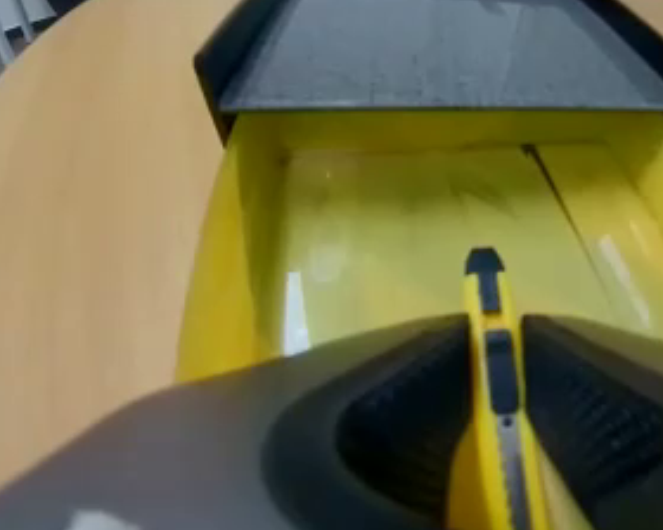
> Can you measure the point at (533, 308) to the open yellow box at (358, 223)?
8.1cm
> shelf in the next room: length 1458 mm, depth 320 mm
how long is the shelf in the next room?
the shelf is 1458 mm long.
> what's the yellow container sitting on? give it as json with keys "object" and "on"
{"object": "yellow container", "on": "table"}
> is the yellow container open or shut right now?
the yellow container is open.
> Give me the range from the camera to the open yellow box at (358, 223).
16.0cm
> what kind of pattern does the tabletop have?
light wood grain
